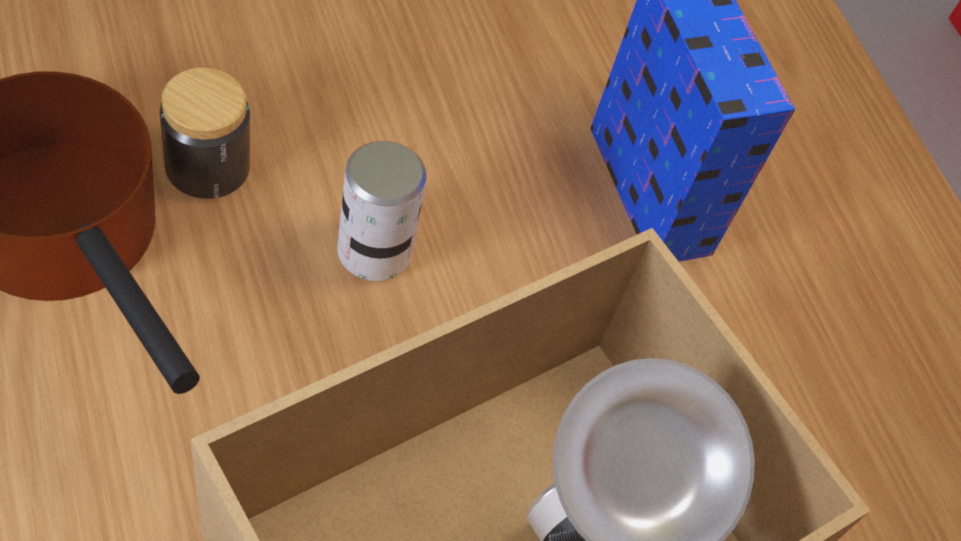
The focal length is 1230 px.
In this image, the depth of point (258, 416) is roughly 32.0 inches.
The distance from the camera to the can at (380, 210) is 38.9 inches.
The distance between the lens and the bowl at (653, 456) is 35.1 inches.
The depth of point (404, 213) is 39.4 inches.
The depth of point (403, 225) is 40.0 inches.
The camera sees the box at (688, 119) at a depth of 40.0 inches.
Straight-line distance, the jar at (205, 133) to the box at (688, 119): 15.7 inches.
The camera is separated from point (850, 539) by 40.2 inches.
